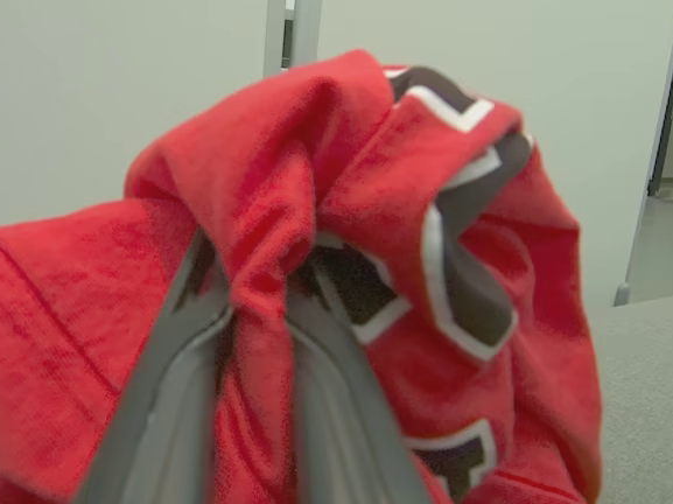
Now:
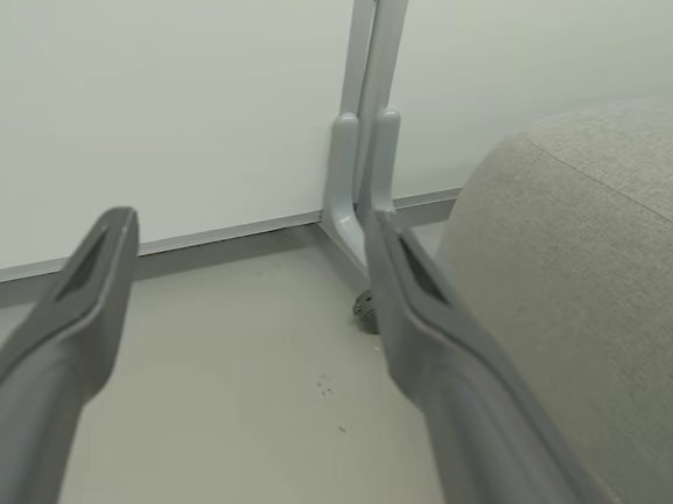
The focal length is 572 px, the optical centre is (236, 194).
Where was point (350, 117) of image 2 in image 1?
hidden
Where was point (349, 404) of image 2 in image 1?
out of view
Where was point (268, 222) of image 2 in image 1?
hidden
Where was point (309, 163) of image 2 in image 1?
hidden
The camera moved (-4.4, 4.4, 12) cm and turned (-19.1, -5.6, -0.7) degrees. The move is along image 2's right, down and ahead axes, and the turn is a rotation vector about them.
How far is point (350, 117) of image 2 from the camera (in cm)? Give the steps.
Same point in image 1: hidden, so can't triangulate
Depth by eye ≈ 79.2 cm
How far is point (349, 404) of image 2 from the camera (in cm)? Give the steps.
Same point in image 1: out of view, so can't triangulate
Depth by eye ≈ 66.4 cm
